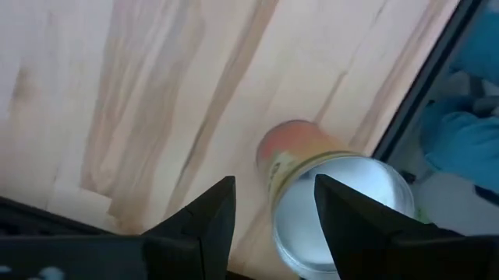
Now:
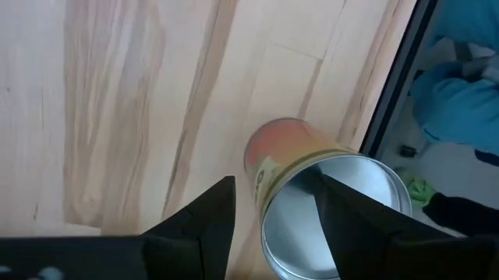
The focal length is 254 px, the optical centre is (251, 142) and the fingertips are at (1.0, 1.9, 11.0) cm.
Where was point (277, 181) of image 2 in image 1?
[292, 173]
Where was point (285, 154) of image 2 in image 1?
[300, 150]
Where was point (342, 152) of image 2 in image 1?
[354, 154]
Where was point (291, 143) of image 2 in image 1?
[310, 142]
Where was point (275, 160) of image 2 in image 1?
[292, 154]
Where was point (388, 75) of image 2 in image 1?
[404, 99]
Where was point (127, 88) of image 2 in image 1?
[160, 71]
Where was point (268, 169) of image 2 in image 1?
[285, 161]
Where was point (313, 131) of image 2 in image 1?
[327, 135]
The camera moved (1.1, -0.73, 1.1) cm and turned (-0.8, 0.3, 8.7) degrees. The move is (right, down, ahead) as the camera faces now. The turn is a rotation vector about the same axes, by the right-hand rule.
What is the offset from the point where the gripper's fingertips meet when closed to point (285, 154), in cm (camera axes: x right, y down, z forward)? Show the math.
In image 1: (300, 150)
Lens distortion: small
Without the rotation = (300, 150) rotated by (0.8, -0.3, -8.7) degrees = (299, 139)
Disparity in y = 139 − 154 = -15 px
Pixels from centre = 139 − 142 = -3 px
Depth = (focal length × move down − pixels from centre × move ahead) / disparity = (254 × (-0.73) − (-3) × 1.1) / (-15) = (-185.42 − (-3.3)) / (-15) = -182.12 / (-15) = 12.1 cm
Right of the camera = (x − centre x) × depth / focal length = (285 − 251) × 12.1 / 254 = 1.6 cm
Down from the camera = (y − centre y) × depth / focal length = (154 − 142) × 12.1 / 254 = 0.6 cm
Offset = (right, down, depth) − fingertips = (1.6, 0.6, 12.1) − (1.0, 1.9, 11.0) = (0.6, -1.3, 1.1) cm
Between the fingers? no
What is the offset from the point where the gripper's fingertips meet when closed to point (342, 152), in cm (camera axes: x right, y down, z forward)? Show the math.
In image 1: (354, 154)
Lens distortion: small
Without the rotation = (354, 154) rotated by (0.8, -0.3, -8.7) degrees = (353, 135)
Disparity in y = 135 − 152 = -17 px
Pixels from centre = 135 − 142 = -7 px
Depth = (focal length × move down − pixels from centre × move ahead) / disparity = (254 × (-0.73) − (-7) × 1.1) / (-17) = (-185.42 − (-7.7)) / (-17) = -177.72 / (-17) = 10.5 cm
Right of the camera = (x − centre x) × depth / focal length = (342 − 251) × 10.5 / 254 = 3.8 cm
Down from the camera = (y − centre y) × depth / focal length = (152 − 142) × 10.5 / 254 = 0.4 cm
Offset = (right, down, depth) − fingertips = (3.8, 0.4, 10.5) − (1.0, 1.9, 11.0) = (2.8, -1.5, -0.5) cm
Between the fingers? maybe
